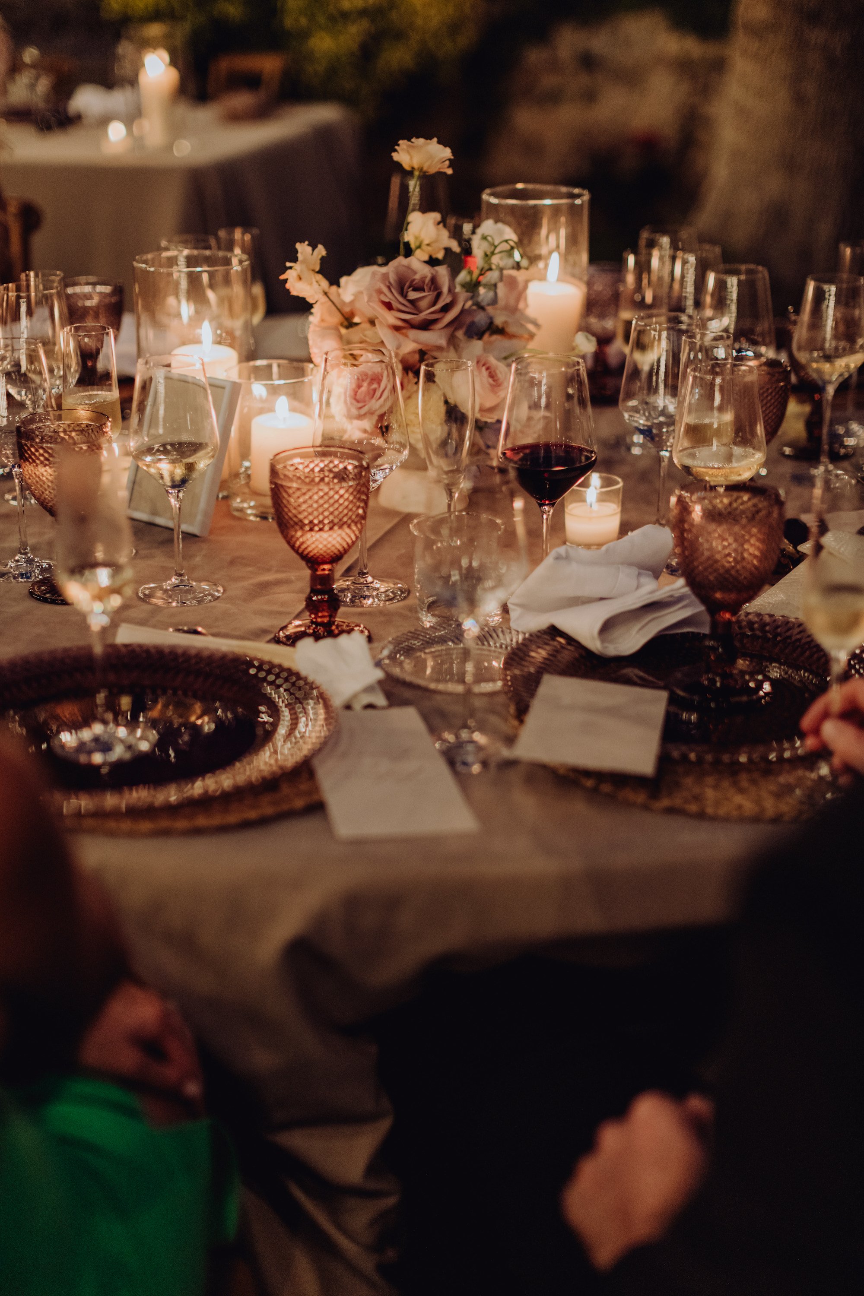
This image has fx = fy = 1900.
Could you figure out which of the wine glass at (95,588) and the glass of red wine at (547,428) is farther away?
the glass of red wine

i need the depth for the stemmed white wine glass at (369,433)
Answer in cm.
~181.7 cm

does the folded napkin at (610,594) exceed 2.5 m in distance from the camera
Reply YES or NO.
NO

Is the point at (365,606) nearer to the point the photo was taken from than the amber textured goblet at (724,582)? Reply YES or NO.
NO

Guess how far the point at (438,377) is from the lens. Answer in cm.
~172.7 cm

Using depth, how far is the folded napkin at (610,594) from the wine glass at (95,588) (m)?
~0.441 m

